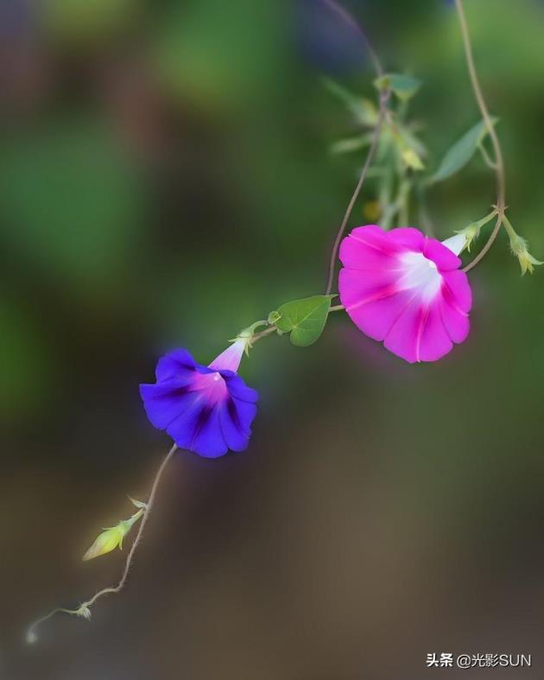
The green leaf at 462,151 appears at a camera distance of 47 cm.
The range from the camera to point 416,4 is 56 cm.
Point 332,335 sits 61 cm from the camera.
